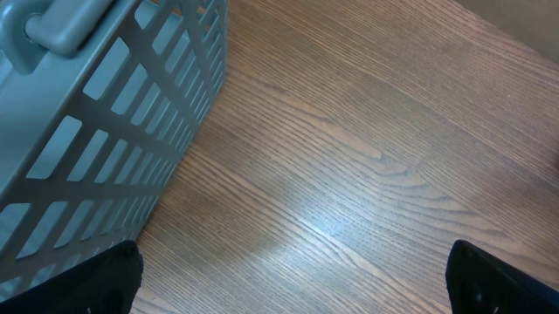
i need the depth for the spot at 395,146 around 362 mm
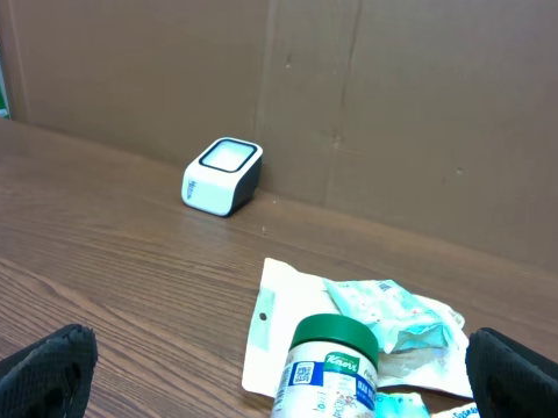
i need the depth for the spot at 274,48 around 599 mm
